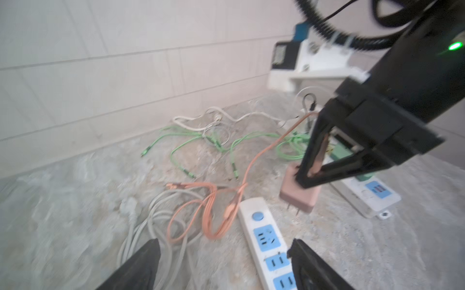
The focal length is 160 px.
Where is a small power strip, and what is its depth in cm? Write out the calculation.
Pixel: (267, 244)
Opposite edges: (250, 251), (283, 239)
Size in pixels = sqrt((283 - 250)^2 + (251 - 239)^2) = 35 px
Real size: about 5.5 cm
Distance from the camera = focal length * real size / size in pixels = 160 * 5.5 / 35 = 25.1 cm
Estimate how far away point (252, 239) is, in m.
0.260
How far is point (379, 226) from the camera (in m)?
0.294
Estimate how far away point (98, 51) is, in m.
0.356
